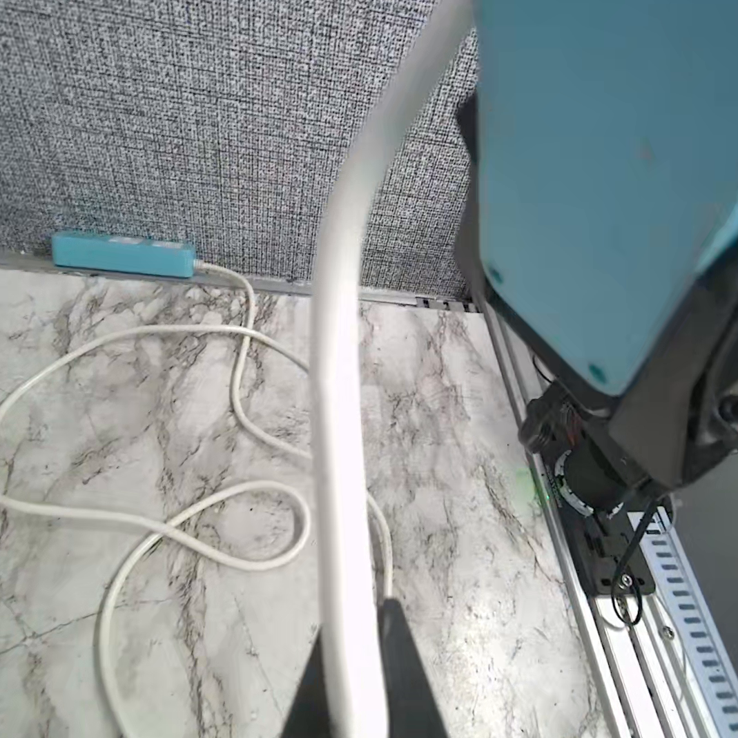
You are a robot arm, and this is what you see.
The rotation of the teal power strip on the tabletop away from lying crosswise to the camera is 7°.
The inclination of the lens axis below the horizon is 50°.
